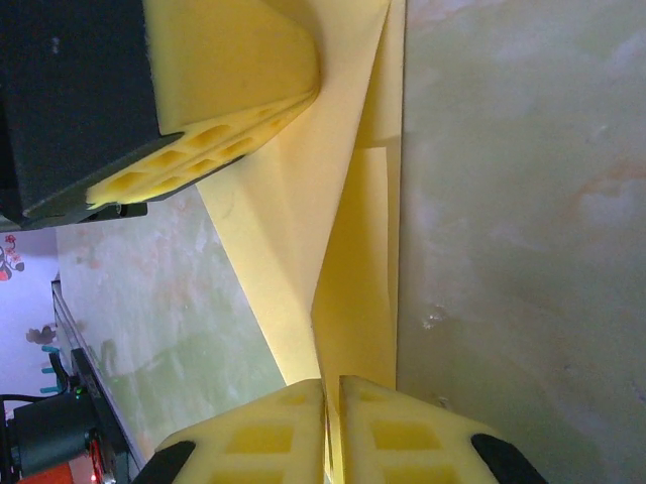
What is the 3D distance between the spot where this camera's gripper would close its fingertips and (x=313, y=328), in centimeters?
2.0

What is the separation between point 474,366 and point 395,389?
22mm

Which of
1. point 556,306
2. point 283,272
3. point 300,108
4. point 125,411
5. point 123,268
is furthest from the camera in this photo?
point 125,411

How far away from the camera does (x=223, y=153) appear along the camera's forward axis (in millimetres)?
104

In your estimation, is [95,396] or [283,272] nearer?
[283,272]

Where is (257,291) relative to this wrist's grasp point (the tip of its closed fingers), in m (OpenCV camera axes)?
(-0.024, -0.020, 0.038)

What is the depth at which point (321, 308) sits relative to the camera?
105 millimetres

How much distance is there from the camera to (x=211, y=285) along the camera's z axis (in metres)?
0.160

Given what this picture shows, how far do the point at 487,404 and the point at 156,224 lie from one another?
18.1cm

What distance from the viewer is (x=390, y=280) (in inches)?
3.41

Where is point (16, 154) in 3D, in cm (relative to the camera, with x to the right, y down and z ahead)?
(-6.0, -1.7, 7.6)

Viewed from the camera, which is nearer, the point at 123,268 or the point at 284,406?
the point at 284,406

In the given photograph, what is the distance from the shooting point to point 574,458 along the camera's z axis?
0.062 m

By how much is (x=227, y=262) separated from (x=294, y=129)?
0.064 meters

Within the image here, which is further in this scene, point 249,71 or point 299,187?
point 299,187

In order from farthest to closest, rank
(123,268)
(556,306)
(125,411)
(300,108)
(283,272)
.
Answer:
(125,411) > (123,268) > (283,272) > (300,108) > (556,306)

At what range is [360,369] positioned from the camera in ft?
0.316

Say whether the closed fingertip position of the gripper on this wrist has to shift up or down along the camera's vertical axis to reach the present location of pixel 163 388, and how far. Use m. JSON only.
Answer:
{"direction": "down", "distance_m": 0.048}

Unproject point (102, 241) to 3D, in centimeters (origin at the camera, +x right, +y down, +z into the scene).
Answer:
(-17.7, -0.1, 31.0)

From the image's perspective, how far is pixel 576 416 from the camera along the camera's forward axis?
0.200 ft

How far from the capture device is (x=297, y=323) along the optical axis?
115 millimetres

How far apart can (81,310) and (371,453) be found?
1.533ft

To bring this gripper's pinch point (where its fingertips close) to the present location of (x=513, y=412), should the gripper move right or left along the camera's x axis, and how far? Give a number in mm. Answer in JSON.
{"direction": "right", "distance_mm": 31}

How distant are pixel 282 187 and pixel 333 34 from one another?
1.63 inches

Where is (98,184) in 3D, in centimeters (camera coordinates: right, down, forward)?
(-4.6, -1.2, 7.9)

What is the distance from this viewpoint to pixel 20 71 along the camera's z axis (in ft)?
0.241

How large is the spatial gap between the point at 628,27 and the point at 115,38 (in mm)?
80
